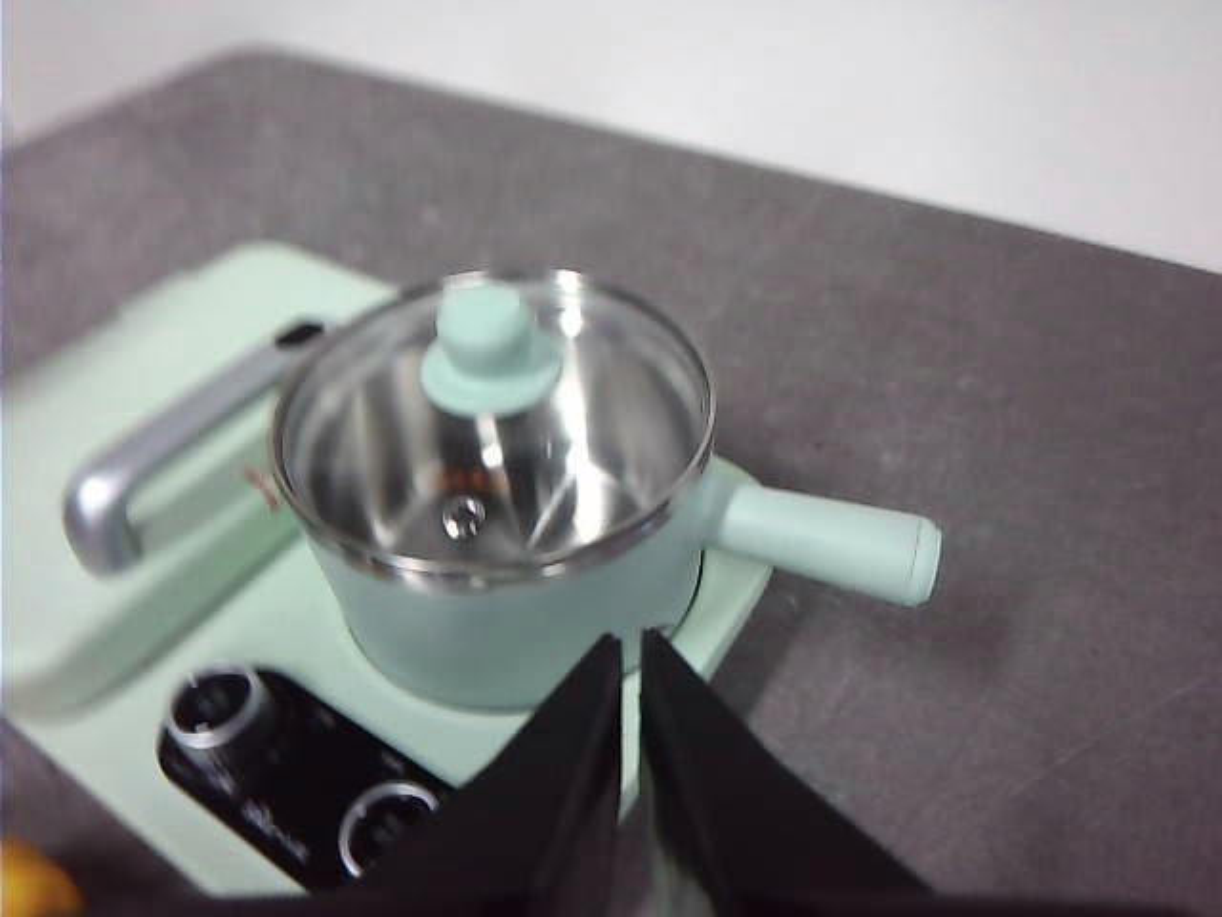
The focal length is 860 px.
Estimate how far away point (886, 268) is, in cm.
62.5
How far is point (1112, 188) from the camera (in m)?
0.618
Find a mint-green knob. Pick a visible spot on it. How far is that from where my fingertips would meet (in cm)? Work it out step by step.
Where the fingertips would meet: pixel (632, 662), depth ≈ 12.3 cm
Mint-green knob: pixel (489, 362), depth ≈ 28.7 cm
Ahead = object depth - fingertip depth = 28.7 - 12.3 = 16.4 cm
Right of the fingertips ≈ -4.6 cm
Down from the fingertips ≈ -6.1 cm
Total distance = √(ahead² + right² + down²) = √(16.4² + (-4.6)² + (-6.1)²) = 18.1 cm
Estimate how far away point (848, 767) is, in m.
0.364
